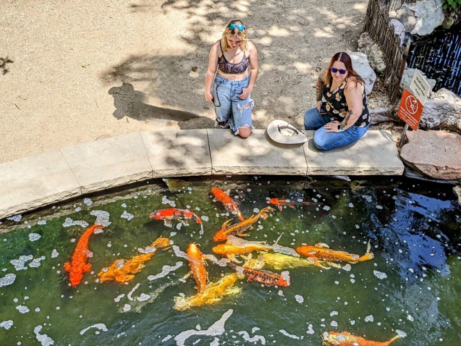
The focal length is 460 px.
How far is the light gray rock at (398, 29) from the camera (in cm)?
654.1
